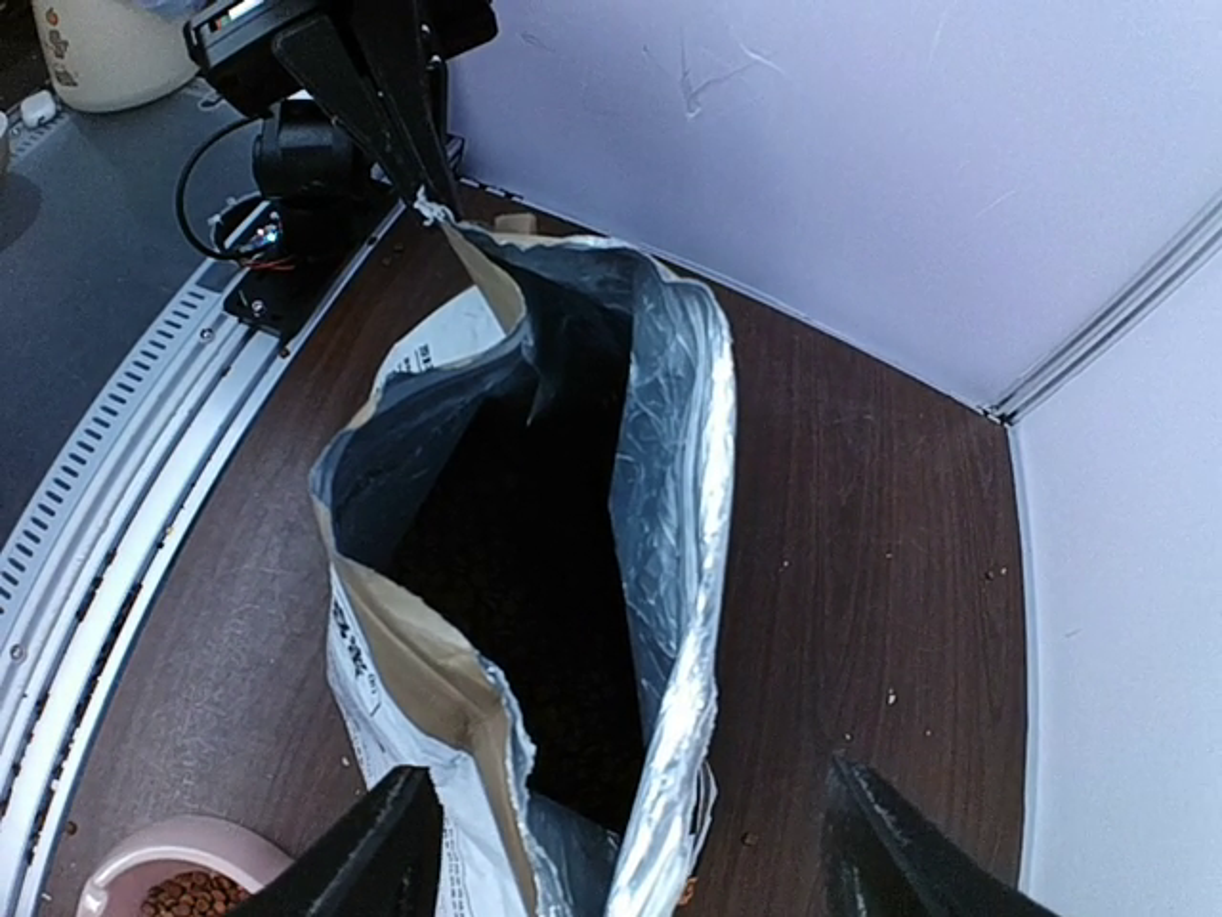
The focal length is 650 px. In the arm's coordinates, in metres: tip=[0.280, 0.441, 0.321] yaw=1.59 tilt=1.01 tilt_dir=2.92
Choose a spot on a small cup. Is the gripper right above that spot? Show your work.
Small cup: pixel (188, 841)
Going straight down, the gripper lands at: (630, 801)
Error right in the image ≈ -0.145 m
Error up in the image ≈ -0.043 m
Image right, in the arm's axes = (cos(yaw), sin(yaw)) = (cos(1.59), sin(1.59)) = (-0.019, 1.000)
Image up, in the arm's axes = (-sin(yaw), cos(yaw)) = (-1.000, -0.019)
Move = error right × image right + error up × image up = -0.145 × (-0.019, 1.000) + (-0.043) × (-1.000, -0.019) = (0.046, -0.144) m
Target = tip + move = (0.280, 0.441) + (0.046, -0.144) = (0.326, 0.297) m
Distance to move = √(0.046² + (-0.144)²) = 0.151 m
Lined up (within 0.02 m)? 0.151 ≥ 0.02, so no
